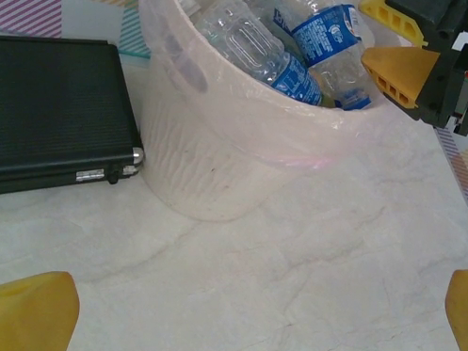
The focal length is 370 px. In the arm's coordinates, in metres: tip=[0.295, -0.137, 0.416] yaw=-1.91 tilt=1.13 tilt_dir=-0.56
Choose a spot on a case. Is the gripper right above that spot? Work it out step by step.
Case: at (39, 113)
Going straight down, the gripper lands: below the image
Offset right in the image ≈ -0.142 m
Offset up in the image ≈ 0.274 m
Image right, in the arm's axes = (cos(yaw), sin(yaw)) = (cos(-1.91), sin(-1.91)) = (-0.333, -0.943)
Image up, in the arm's axes = (-sin(yaw), cos(yaw)) = (0.943, -0.333)
Move = offset right × image right + offset up × image up = -0.142 × (-0.333, -0.943) + 0.274 × (0.943, -0.333) = (0.306, 0.043) m
Target = tip + move = (0.295, -0.137) + (0.306, 0.043) = (0.601, -0.094) m
Distance to move = √(0.306² + 0.043²) = 0.309 m
Lined up (within 0.02 m)? 0.309 ≥ 0.02, so no
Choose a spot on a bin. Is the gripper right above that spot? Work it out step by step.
Bin: at (199, 161)
Going straight down, the gripper lands: below the image
Offset right in the image ≈ 0.038 m
Offset up in the image ≈ 0.198 m
Image right, in the arm's axes = (cos(yaw), sin(yaw)) = (cos(-1.91), sin(-1.91)) = (-0.333, -0.943)
Image up, in the arm's axes = (-sin(yaw), cos(yaw)) = (0.943, -0.333)
Move = offset right × image right + offset up × image up = 0.038 × (-0.333, -0.943) + 0.198 × (0.943, -0.333) = (0.174, -0.102) m
Target = tip + move = (0.295, -0.137) + (0.174, -0.102) = (0.469, -0.239) m
Distance to move = √(0.174² + (-0.102)²) = 0.202 m
Lined up (within 0.02 m)? 0.202 ≥ 0.02, so no
